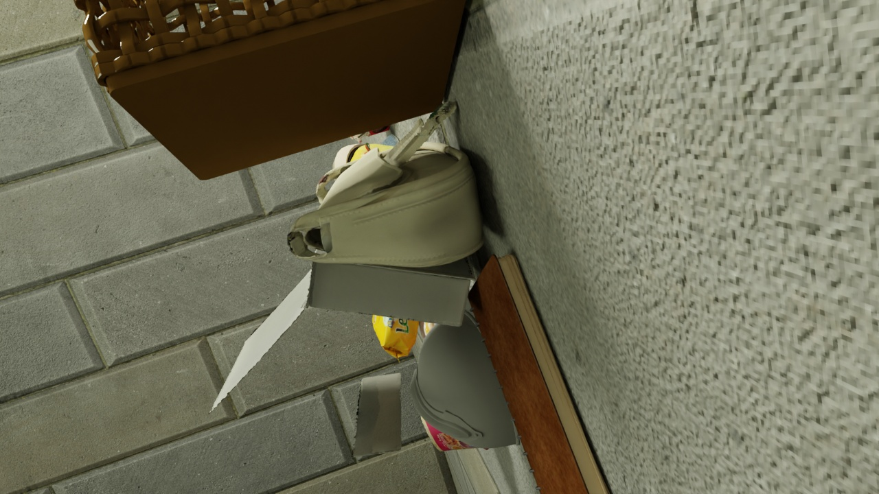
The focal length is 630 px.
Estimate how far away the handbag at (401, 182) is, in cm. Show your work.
Edges: (287, 235), (482, 235)
True span ~ 19.8 cm
Span in pixels = 482 - 287 = 195 px
Depth = focal length * true span / span in pixels = 630 * 19.8 / 195 = 64.0 cm
